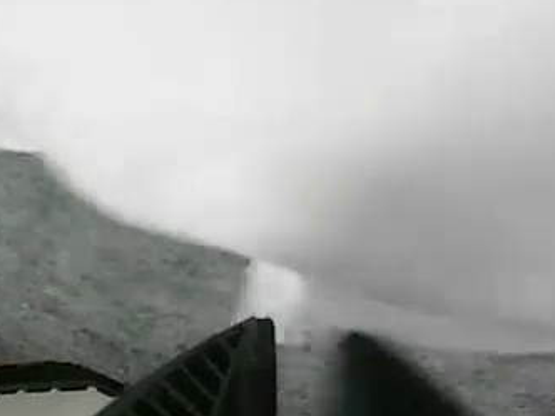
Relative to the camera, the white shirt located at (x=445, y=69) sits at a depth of 9.8 cm.
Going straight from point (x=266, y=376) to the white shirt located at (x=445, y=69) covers 5.8 cm.
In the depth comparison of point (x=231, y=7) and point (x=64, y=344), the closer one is point (x=231, y=7).
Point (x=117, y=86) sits 11.8 cm from the camera.
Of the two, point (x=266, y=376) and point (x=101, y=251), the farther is point (x=101, y=251).
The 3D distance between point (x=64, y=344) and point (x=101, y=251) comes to 5.4 cm.
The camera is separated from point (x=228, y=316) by 16.6 cm.
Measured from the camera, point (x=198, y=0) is 10.1 cm away.
